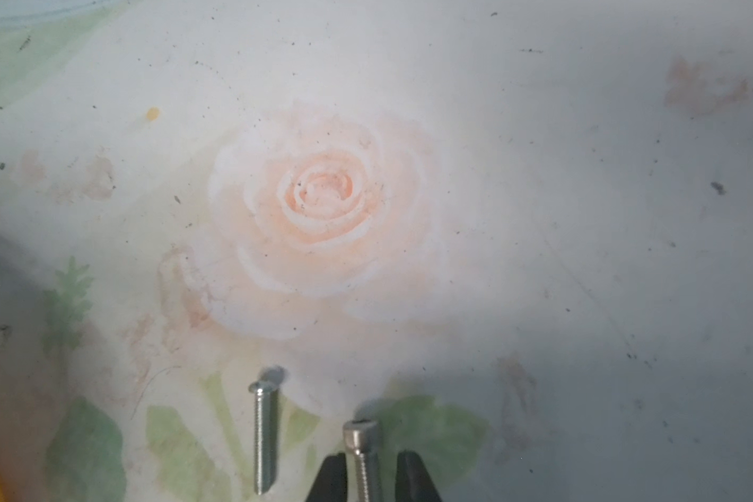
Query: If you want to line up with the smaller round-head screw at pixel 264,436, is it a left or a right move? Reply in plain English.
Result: The lateral correction needed for the smaller round-head screw at pixel 264,436 is to the left.
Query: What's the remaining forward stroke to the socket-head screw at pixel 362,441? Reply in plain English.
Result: For the fingertips to be even with the socket-head screw at pixel 362,441, the arm must advance 0.8 in.
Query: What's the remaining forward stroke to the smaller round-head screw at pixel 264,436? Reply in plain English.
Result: Moving straight along its axis, the tool tip reaches the level of the smaller round-head screw at pixel 264,436 after 1.0 in.
